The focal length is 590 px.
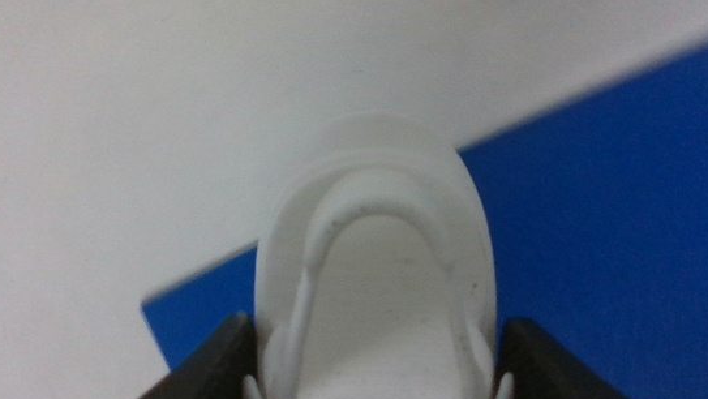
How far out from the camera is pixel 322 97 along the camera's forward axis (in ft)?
0.576

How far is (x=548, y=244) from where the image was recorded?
0.165m

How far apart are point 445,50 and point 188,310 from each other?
0.112 meters

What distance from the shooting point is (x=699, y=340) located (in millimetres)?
157

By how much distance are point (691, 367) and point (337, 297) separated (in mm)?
103

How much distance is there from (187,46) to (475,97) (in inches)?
3.50

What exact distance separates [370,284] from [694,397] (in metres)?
0.101

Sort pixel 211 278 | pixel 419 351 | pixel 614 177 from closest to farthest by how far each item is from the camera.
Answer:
pixel 419 351 → pixel 614 177 → pixel 211 278

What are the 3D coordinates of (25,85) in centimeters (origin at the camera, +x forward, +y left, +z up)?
(19.3, 10.9, 3.8)

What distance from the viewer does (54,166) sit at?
0.630ft

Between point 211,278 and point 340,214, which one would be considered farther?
point 211,278

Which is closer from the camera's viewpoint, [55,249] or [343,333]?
[343,333]

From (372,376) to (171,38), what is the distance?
4.96 inches

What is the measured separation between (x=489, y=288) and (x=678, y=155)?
0.196 ft

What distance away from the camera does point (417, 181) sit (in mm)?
165

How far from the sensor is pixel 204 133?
0.600 feet

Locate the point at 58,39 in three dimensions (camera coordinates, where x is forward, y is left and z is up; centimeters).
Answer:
(19.0, 9.6, 5.2)

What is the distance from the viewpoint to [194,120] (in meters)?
0.183

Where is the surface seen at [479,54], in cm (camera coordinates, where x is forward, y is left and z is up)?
(16.7, -3.5, 4.0)

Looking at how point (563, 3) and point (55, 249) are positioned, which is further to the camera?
point (55, 249)

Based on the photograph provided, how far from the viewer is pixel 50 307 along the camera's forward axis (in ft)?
0.637

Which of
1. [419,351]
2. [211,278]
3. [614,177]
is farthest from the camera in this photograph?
[211,278]

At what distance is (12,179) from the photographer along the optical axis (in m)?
0.195
